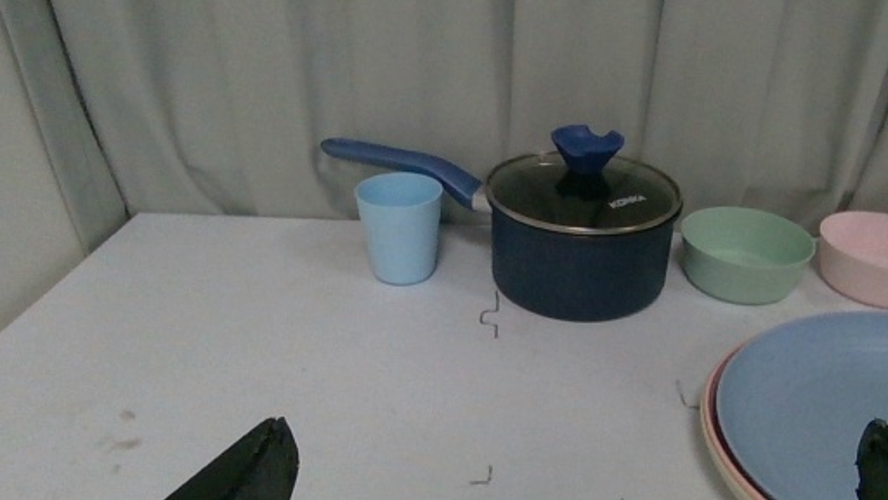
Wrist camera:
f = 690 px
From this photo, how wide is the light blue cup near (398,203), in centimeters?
6.3 centimeters

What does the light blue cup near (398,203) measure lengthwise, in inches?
4.1 inches

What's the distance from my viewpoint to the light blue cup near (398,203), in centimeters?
63.8 centimeters

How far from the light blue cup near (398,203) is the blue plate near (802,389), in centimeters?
37.3 centimeters

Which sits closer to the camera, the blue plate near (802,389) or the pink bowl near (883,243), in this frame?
The blue plate

